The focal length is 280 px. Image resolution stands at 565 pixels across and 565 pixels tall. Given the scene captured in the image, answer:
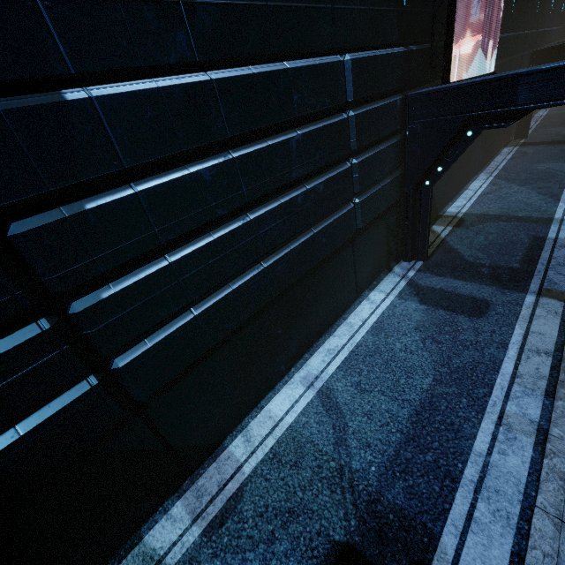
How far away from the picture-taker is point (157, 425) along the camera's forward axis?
4484mm

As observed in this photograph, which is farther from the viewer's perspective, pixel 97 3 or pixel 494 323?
pixel 494 323

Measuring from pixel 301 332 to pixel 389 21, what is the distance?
741 centimetres

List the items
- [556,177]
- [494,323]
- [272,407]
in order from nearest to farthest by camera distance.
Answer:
[272,407], [494,323], [556,177]

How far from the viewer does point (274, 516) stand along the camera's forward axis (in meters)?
4.49

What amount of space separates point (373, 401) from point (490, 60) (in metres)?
15.1

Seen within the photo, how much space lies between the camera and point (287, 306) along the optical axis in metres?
6.16

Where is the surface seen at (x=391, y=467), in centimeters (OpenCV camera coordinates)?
(182, 309, 471)

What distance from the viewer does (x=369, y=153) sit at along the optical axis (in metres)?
6.78

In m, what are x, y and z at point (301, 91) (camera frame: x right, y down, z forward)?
(0.32, -3.21, 4.74)

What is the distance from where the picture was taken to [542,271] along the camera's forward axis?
312 inches

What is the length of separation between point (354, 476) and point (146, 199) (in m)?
5.27

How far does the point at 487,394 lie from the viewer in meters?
5.40

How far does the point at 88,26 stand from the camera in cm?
282

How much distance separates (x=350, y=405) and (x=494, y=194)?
12.6 metres

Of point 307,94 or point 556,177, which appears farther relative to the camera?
point 556,177

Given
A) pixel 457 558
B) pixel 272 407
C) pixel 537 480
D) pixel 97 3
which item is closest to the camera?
pixel 97 3

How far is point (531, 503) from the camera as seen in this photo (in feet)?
13.1

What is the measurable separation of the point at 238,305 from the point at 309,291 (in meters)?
2.26

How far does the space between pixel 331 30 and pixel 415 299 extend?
21.4ft

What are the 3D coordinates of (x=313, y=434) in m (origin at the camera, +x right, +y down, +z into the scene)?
(0.60, 2.93, 5.44)

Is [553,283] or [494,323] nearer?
[494,323]

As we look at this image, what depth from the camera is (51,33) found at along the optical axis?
2.65 metres
